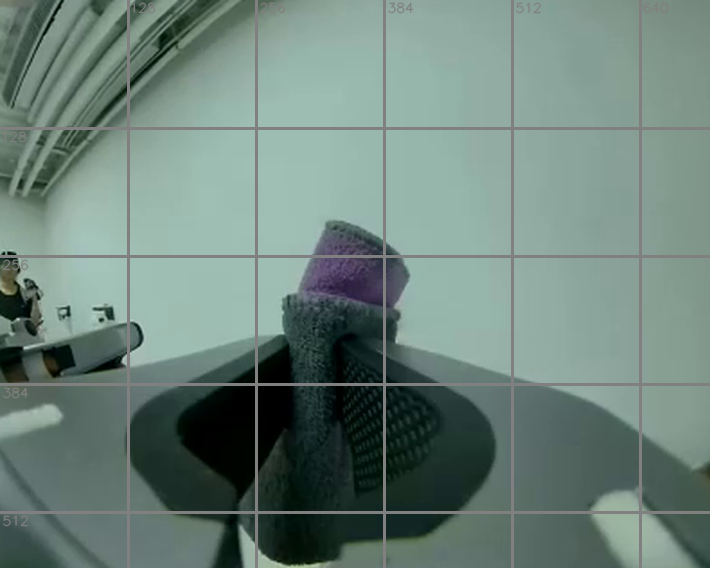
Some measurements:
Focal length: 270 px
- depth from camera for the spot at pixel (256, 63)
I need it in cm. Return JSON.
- {"estimate_cm": 84.2}
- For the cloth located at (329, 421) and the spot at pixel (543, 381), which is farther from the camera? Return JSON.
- {"estimate": "spot at pixel (543, 381)"}
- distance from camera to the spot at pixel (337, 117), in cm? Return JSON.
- {"estimate_cm": 78.6}
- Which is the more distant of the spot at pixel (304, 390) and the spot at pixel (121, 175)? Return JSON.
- {"estimate": "spot at pixel (121, 175)"}
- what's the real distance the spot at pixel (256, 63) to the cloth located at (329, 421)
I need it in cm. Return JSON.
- {"estimate_cm": 127.6}
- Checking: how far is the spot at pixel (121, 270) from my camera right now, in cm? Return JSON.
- {"estimate_cm": 143.5}
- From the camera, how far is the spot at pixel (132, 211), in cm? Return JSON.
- {"estimate_cm": 130.2}
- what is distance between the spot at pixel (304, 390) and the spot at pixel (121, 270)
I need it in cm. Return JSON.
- {"estimate_cm": 200.4}
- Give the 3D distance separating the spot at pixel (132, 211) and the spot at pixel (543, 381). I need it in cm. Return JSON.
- {"estimate_cm": 209.8}
